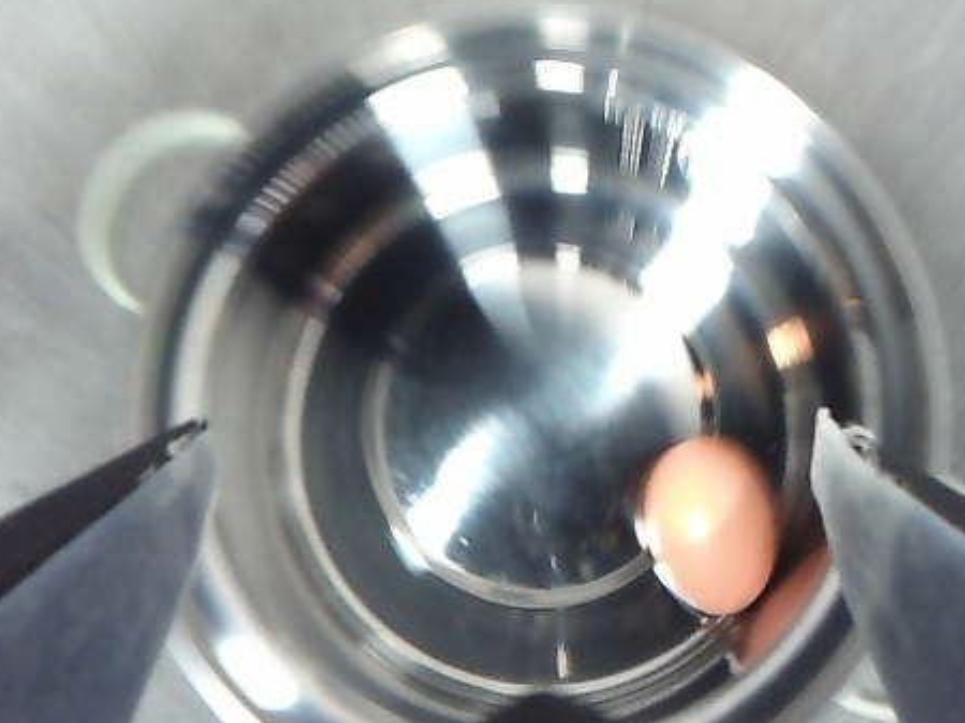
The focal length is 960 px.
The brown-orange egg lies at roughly 31 centimetres from the camera.
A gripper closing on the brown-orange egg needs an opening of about 4 centimetres.
